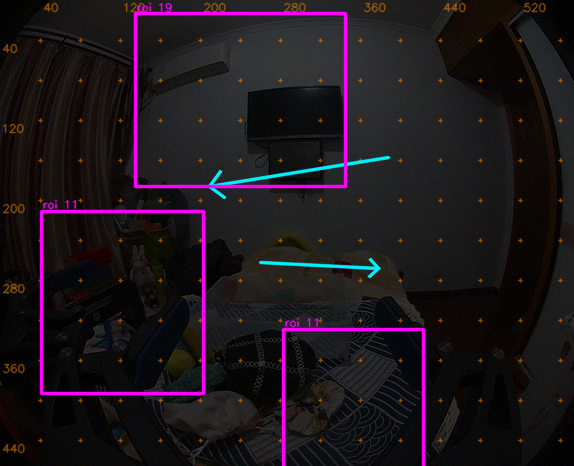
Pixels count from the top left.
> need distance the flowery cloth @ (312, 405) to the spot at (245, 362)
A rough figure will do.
0.1 metres
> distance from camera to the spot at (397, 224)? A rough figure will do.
1.5 metres
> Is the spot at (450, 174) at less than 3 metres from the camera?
yes
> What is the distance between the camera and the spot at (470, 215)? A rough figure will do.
1.4 metres
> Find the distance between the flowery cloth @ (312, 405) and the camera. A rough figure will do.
0.2 metres
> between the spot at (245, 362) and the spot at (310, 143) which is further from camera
the spot at (310, 143)
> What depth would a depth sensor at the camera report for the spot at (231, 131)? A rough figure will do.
1.6 metres
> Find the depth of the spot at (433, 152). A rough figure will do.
1.4 metres
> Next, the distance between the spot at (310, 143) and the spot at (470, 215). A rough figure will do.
1.5 metres
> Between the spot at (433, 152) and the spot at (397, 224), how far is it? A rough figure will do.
0.7 metres
